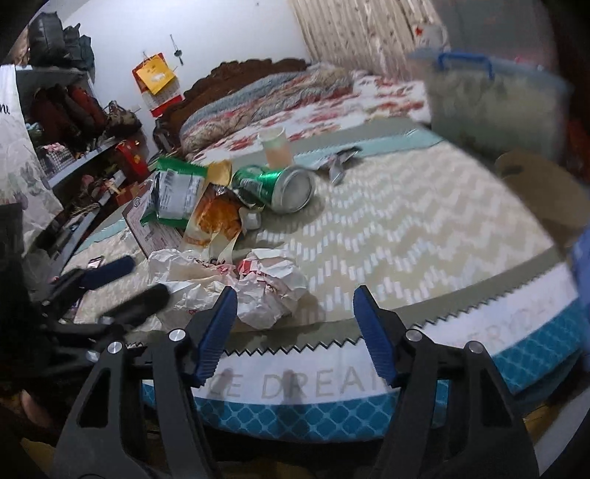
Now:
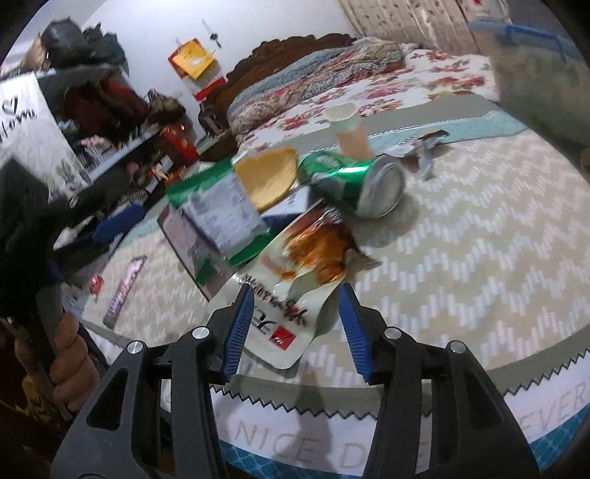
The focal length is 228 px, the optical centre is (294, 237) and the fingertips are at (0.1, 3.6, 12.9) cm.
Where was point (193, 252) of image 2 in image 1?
[148, 239]
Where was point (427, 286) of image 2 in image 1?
[323, 256]
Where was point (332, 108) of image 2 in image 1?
[274, 130]
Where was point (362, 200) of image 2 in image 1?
[274, 198]
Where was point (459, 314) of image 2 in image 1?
[349, 273]
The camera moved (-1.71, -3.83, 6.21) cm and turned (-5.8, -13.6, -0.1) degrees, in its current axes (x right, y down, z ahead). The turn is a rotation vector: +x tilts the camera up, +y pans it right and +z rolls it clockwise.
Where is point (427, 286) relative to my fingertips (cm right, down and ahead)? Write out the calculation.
Match in image 1: (323, 256)
Lens distortion: too large to triangulate
Estimated depth ≈ 14.0 cm
Right of the camera ≈ 9.4 cm
Down from the camera ≈ 3.6 cm
Offset = (right, down, depth) - fingertips = (9.4, 3.6, 14.0) - (0.1, 3.6, 12.9) = (9.3, 0.0, 1.1) cm
If I closed now, would that point be between the fingertips? no
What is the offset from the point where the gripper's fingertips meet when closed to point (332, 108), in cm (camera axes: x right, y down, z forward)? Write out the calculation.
Match in image 1: (274, 130)
Lens distortion: too large to triangulate
Estimated depth ≈ 25.3 cm
Right of the camera ≈ 4.8 cm
Down from the camera ≈ -16.3 cm
Offset = (right, down, depth) - fingertips = (4.8, -16.3, 25.3) - (0.1, 3.6, 12.9) = (4.7, -19.9, 12.4) cm
If I closed now, would that point be between the fingertips? no
